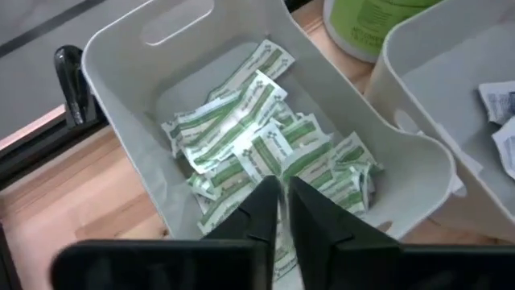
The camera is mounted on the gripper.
Which is closer to your fingertips, the white packet at (496,92) or the green-white strip packet at (261,154)?
=> The green-white strip packet.
